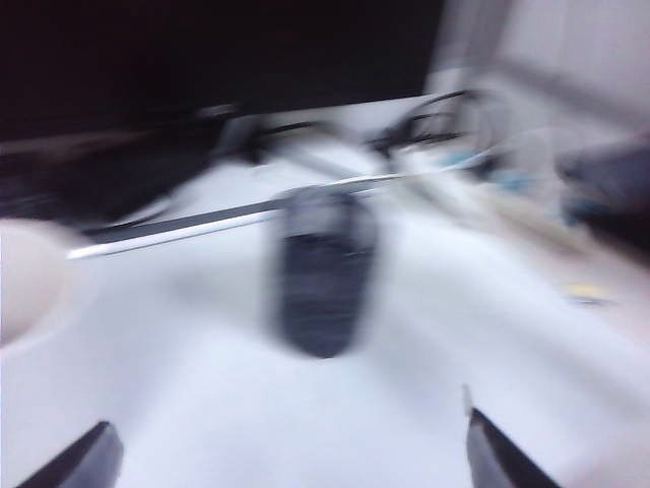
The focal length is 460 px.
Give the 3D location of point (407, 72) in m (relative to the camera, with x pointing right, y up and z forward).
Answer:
(0.081, 0.189, 0.506)

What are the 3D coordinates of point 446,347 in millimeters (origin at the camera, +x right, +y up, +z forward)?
(86, -78, 352)

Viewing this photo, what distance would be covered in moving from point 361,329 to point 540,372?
13.9 cm

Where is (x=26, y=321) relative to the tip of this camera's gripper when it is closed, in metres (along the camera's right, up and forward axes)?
(-0.125, 0.004, 0.108)

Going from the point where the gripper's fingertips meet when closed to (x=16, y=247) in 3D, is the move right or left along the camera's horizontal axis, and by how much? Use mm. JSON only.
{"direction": "left", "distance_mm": 125}

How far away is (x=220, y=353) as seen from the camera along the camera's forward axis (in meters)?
0.315

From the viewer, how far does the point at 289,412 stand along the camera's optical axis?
287 mm

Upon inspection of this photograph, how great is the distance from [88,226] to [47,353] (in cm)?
12.5

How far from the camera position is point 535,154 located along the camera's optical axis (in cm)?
70.0

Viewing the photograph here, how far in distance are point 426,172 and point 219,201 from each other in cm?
24.9

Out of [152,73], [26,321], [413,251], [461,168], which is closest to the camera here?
[26,321]

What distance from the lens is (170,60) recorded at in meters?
0.362

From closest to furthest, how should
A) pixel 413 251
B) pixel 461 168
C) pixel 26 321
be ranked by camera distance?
pixel 26 321, pixel 413 251, pixel 461 168

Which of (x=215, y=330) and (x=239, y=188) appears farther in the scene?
(x=239, y=188)

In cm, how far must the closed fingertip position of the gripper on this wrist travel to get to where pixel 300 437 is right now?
19.6

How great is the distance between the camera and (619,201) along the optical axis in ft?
0.789

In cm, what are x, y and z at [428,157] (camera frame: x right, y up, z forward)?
(13.6, 12.7, 66.4)

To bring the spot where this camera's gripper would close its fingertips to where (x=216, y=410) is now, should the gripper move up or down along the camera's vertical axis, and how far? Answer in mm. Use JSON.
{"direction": "down", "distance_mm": 62}

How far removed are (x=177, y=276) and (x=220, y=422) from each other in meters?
0.136

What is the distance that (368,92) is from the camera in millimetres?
492

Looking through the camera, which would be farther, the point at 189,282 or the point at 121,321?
the point at 189,282

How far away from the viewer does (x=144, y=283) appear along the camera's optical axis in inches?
14.04

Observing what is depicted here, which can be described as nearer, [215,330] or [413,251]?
[215,330]

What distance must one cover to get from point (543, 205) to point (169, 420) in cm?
52.1

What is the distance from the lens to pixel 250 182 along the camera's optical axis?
0.497m

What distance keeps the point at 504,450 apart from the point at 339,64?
0.427 m

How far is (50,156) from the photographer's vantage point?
0.424m
